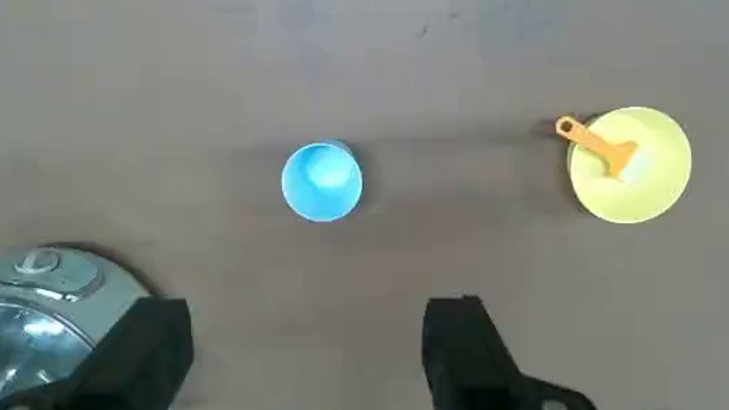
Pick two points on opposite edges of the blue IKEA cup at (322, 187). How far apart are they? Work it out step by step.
Physical span ≈ 8.6 cm
Endpoints: (322, 142), (322, 222)
Span in the image = 222 − 142 = 80 px
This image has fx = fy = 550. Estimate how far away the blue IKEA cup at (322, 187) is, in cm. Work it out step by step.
Distance = focal length × physical span / span in the image = 550 × 8.6 / 80 = 59.1 cm
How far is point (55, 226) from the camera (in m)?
0.628
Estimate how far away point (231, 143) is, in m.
0.599
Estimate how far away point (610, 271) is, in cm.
60.4
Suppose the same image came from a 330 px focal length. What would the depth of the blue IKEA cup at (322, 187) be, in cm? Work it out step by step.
Distance = focal length × physical span / span in the image = 330 × 8.6 / 80 = 35.5 cm
